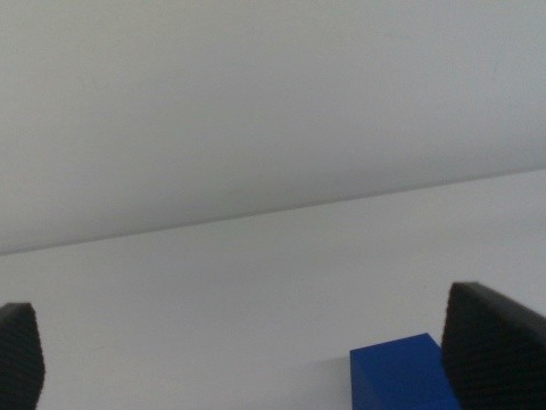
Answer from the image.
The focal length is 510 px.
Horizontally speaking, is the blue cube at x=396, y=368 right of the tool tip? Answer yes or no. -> Yes
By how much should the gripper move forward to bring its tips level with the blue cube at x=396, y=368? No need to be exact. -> 13 cm in the pointing direction.
